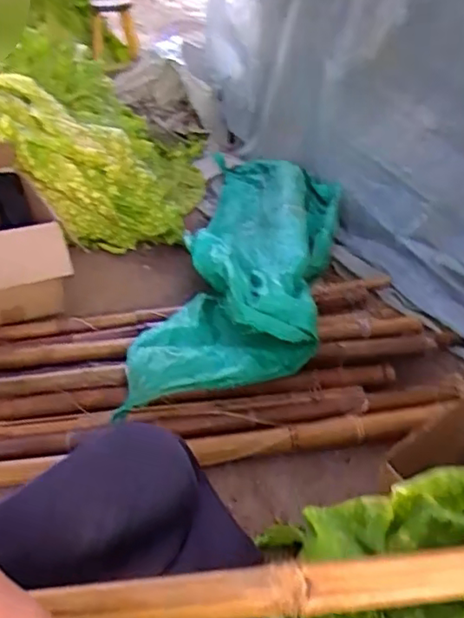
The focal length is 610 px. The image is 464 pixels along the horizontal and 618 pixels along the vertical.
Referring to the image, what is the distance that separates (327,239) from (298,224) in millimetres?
89

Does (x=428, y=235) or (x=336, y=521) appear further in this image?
(x=428, y=235)

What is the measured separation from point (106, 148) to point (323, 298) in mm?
683

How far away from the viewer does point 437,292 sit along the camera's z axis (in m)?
1.458

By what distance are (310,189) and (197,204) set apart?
0.357 m

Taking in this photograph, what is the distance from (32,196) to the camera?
146.7 centimetres

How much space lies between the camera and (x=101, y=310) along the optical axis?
1464 mm

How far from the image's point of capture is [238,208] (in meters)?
1.801

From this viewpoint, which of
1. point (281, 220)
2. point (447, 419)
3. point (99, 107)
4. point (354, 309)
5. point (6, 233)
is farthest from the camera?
point (99, 107)

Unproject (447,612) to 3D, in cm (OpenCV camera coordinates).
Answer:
(21.0, 29.6, 59.3)

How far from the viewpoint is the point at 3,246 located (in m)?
1.294

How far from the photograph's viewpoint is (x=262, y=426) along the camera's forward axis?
113.0 cm

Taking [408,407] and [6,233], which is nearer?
[408,407]

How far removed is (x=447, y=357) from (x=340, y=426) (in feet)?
1.112

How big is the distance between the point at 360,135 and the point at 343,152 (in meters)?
0.080

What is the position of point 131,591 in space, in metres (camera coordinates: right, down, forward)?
(-0.073, 0.204, 0.437)

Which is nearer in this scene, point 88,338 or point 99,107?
point 88,338

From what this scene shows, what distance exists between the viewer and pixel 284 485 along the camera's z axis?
1080 mm

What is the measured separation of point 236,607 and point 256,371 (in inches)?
28.26

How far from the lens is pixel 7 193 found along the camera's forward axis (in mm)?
1476

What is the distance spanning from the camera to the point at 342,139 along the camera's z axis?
1.699 metres

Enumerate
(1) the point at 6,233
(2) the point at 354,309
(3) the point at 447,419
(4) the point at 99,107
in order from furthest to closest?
(4) the point at 99,107 > (2) the point at 354,309 > (1) the point at 6,233 > (3) the point at 447,419

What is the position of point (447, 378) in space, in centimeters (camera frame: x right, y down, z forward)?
(43.7, 14.1, 124.2)
